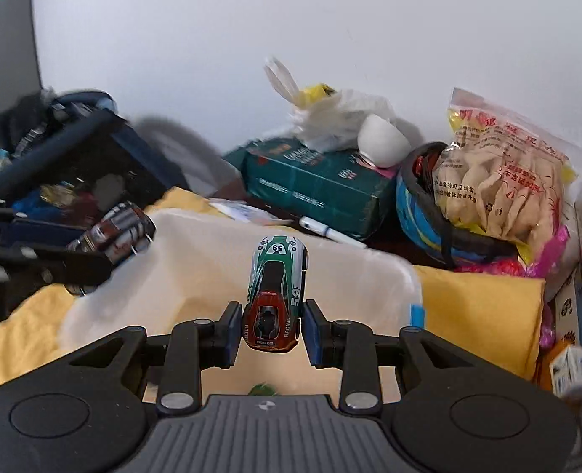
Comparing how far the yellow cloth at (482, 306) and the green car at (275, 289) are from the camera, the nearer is the green car.
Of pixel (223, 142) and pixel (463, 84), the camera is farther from pixel (223, 142).
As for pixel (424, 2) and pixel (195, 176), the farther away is pixel (195, 176).
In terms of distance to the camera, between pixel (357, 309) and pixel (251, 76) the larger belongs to pixel (251, 76).
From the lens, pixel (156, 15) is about seven hundred twenty-nine millimetres away.
